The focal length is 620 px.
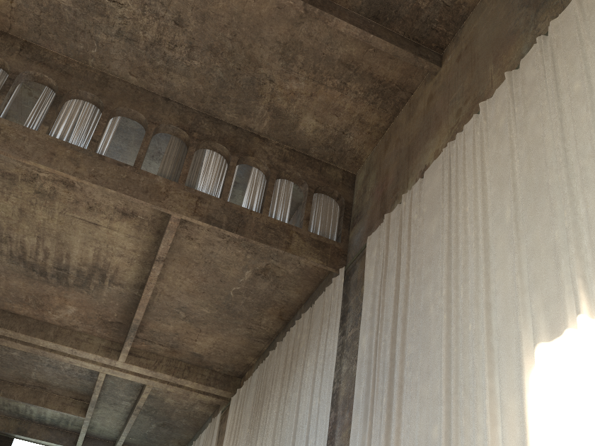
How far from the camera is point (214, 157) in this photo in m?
13.5

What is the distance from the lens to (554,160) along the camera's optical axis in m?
6.84

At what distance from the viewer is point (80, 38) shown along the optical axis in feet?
41.7

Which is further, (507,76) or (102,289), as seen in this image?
(102,289)

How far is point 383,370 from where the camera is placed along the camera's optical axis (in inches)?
351

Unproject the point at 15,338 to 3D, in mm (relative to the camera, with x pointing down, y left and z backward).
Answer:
(3180, 7794, -16999)

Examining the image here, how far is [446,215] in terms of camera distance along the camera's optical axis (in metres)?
8.74

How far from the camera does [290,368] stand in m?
13.3

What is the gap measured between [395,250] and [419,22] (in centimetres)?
418

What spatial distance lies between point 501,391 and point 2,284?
13761 millimetres

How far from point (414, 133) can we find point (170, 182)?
4.70m

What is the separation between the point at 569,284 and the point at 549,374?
88cm

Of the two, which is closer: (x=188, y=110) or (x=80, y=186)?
(x=80, y=186)

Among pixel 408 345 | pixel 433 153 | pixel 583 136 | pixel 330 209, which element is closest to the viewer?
pixel 583 136

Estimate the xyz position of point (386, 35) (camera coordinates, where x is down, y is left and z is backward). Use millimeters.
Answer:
(-3252, -1570, -11525)

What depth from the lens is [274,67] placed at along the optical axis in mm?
12590

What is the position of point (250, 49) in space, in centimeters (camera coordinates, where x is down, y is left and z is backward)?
(-322, 87, -1236)

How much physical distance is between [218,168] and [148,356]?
710 cm

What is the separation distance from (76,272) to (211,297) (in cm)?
328

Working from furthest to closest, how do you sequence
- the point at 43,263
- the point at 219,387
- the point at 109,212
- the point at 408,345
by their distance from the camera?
the point at 219,387, the point at 43,263, the point at 109,212, the point at 408,345

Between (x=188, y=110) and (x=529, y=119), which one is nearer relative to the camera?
(x=529, y=119)

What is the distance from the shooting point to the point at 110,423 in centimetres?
2286

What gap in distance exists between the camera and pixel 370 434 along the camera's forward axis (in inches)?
334
